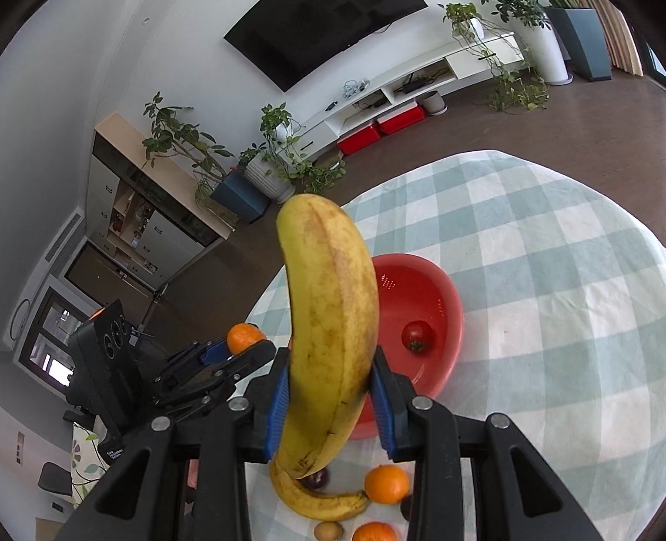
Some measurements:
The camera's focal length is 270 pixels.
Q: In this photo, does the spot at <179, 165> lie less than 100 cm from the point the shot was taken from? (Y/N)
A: N
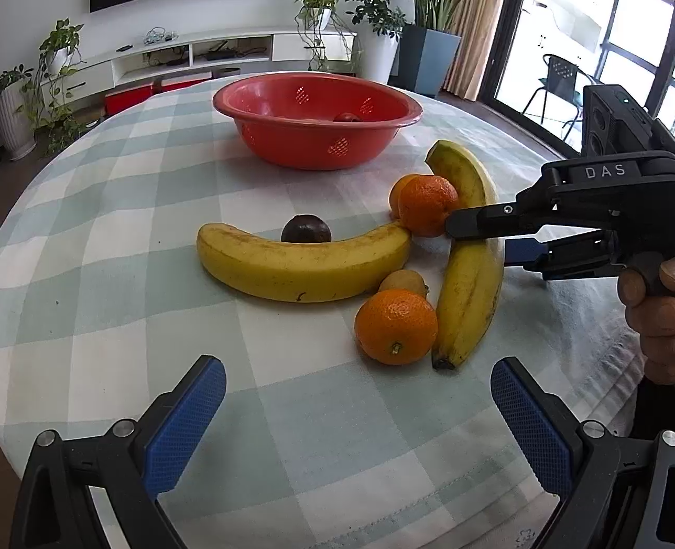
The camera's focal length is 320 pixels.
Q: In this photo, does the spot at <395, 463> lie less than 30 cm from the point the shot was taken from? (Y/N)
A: Y
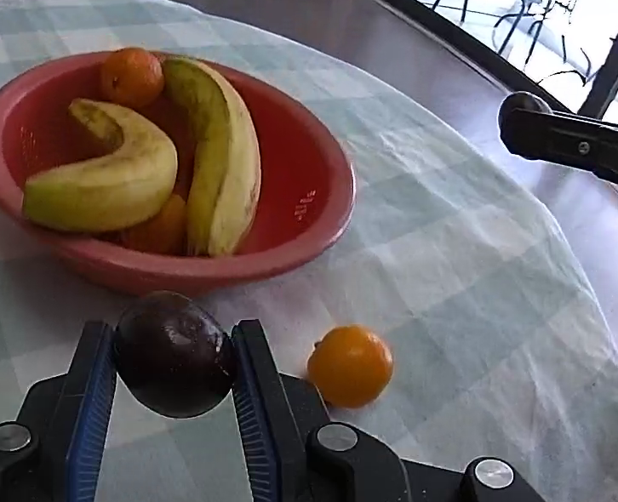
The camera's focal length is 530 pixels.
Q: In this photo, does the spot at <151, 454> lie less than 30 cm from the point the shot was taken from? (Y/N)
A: Y
